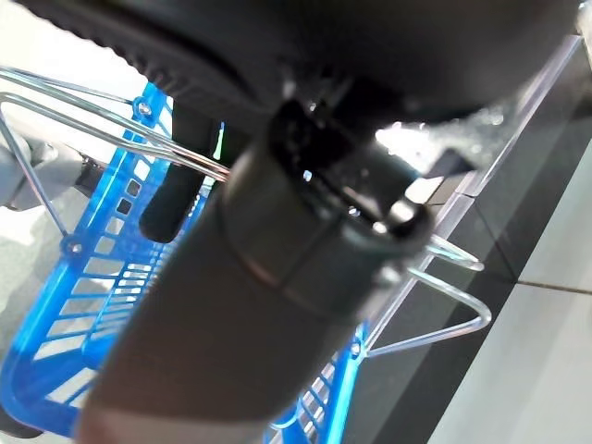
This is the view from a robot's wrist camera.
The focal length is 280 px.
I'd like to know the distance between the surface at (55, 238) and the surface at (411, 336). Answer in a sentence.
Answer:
As the crow flies, the surface at (55, 238) to the surface at (411, 336) is 64.0 cm.
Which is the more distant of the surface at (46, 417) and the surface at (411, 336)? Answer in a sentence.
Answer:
Between the surface at (46, 417) and the surface at (411, 336), the more distant from the lens is the surface at (411, 336).
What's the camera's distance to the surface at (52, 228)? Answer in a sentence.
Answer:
Relative to the camera, the surface at (52, 228) sits at a depth of 40.7 cm.
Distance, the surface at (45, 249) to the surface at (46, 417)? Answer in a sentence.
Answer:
Between the surface at (45, 249) and the surface at (46, 417), the distance is 30.0 cm.
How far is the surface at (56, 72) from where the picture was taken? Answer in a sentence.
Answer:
The image puts the surface at (56, 72) at a depth of 43.7 cm.
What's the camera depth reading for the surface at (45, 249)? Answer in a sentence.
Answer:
The camera sees the surface at (45, 249) at a depth of 40.4 cm.
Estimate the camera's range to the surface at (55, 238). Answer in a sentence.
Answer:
The distance between the lens and the surface at (55, 238) is 41.0 cm.
